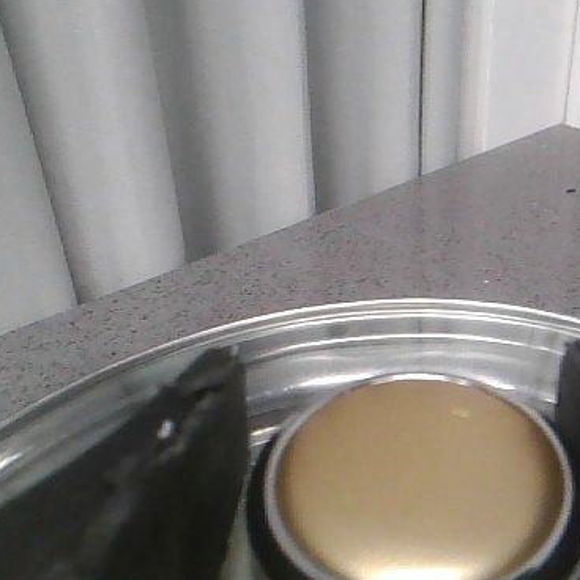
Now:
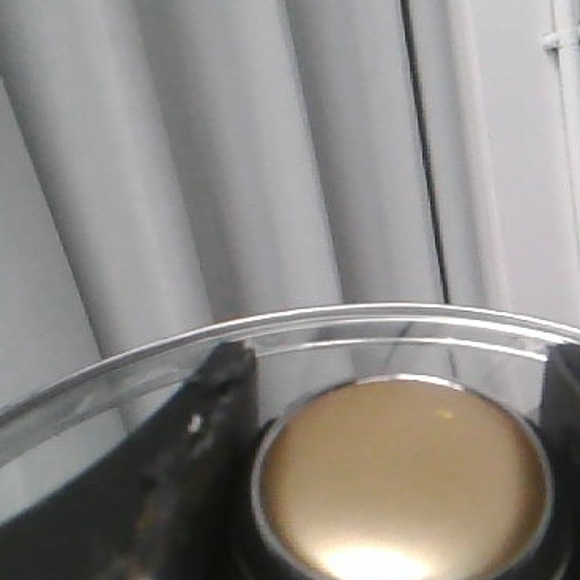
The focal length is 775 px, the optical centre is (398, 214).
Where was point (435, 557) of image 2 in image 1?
moved
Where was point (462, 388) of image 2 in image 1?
moved
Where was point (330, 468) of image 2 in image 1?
moved
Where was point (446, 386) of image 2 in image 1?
moved
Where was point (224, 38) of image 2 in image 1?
out of view
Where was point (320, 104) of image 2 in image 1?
out of view
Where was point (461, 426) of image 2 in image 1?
moved
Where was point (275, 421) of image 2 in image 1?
moved
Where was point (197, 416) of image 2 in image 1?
on the gripper
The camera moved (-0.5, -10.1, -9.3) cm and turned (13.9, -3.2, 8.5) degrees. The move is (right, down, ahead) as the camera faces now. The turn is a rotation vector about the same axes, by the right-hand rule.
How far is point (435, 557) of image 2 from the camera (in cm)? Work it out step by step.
Same point in image 1: it moved, so can't triangulate
Estimated depth ≈ 8.1 cm
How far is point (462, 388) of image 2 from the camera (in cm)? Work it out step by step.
Same point in image 1: it moved, so can't triangulate
Estimated depth ≈ 10.3 cm
